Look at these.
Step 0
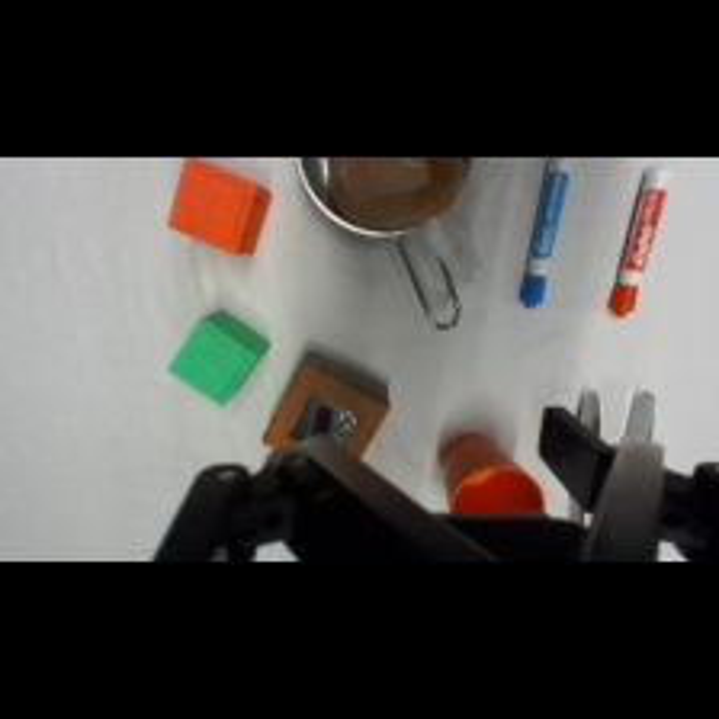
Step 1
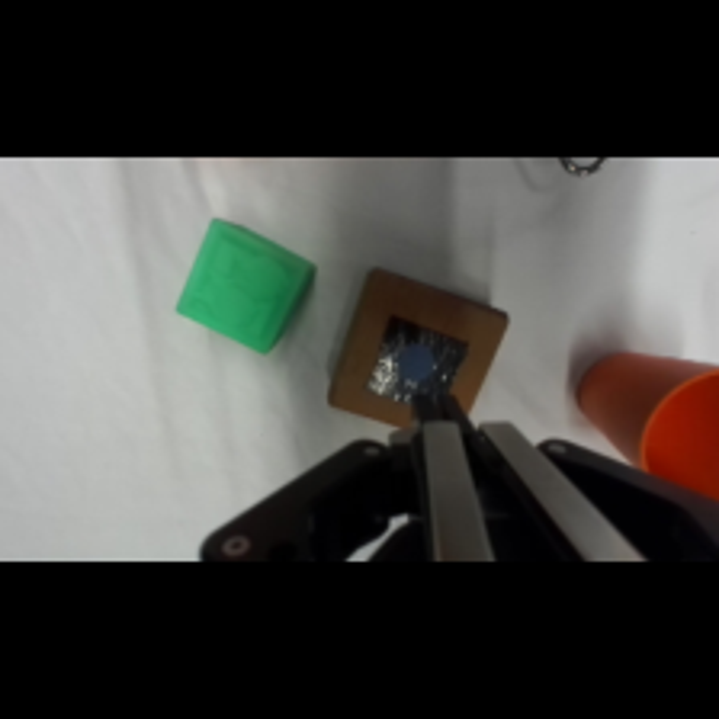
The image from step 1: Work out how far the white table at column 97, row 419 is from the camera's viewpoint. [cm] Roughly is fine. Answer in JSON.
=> {"estimate_cm": 29}
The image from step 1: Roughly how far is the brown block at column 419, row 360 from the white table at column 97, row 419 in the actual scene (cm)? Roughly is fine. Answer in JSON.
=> {"estimate_cm": 24}
